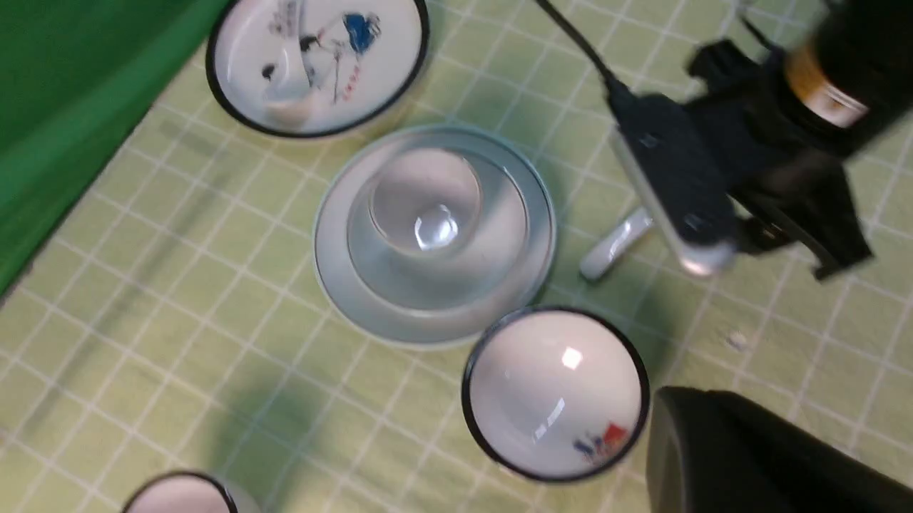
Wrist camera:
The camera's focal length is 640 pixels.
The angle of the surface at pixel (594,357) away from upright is 45 deg.
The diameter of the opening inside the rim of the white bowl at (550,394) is 97 mm.
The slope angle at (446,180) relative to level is 60 deg.
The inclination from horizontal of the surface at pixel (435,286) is 5 deg.
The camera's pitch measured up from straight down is 20 deg.
